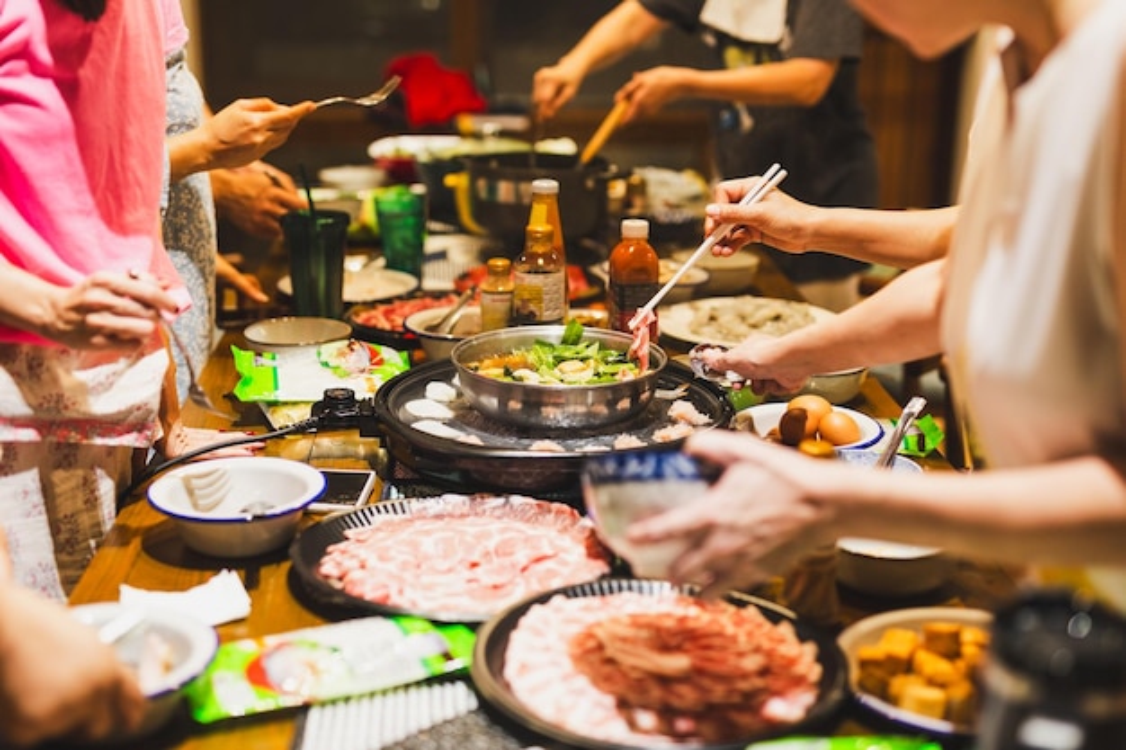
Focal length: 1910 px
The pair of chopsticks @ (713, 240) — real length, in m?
0.24
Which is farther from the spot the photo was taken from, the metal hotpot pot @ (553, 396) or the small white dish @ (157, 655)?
metal hotpot pot
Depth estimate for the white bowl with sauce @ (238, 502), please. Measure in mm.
1755
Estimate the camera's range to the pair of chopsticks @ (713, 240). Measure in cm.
204
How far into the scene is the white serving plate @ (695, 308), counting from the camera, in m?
2.43
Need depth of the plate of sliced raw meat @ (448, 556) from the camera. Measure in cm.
167
